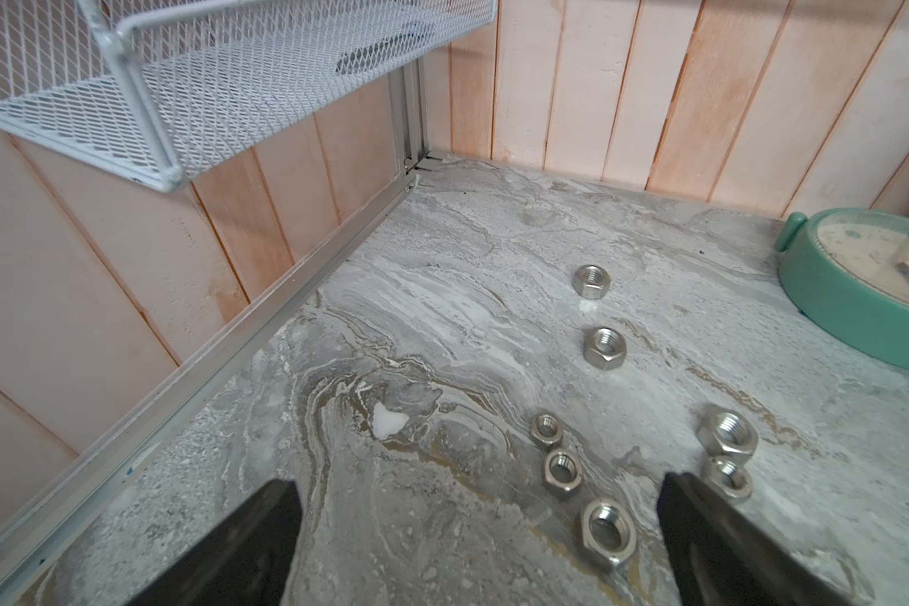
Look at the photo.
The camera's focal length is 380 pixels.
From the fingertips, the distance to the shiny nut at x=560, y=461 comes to 11.4cm.
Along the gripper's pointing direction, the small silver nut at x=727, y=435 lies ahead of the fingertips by 8.2cm.
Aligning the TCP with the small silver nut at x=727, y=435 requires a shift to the right.
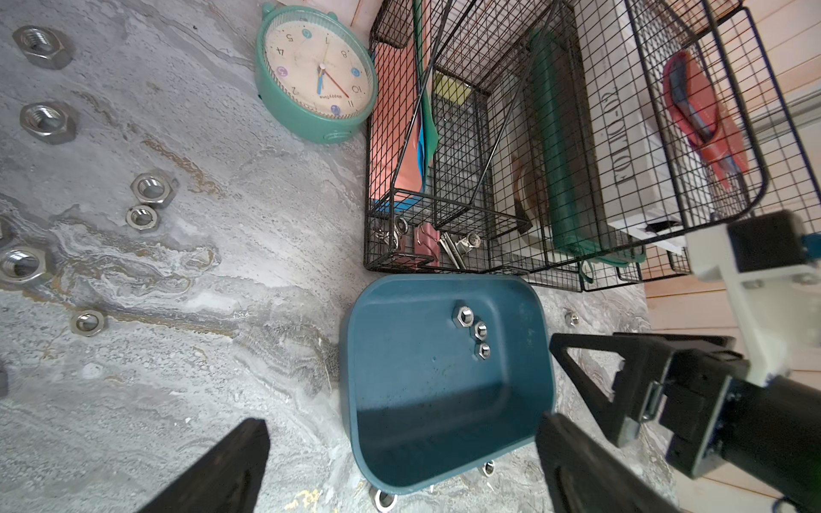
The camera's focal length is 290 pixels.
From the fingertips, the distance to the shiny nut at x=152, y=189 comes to 27.0cm.
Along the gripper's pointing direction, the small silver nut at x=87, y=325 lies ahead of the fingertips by 10.0cm.
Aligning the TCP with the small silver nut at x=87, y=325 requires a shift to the left.
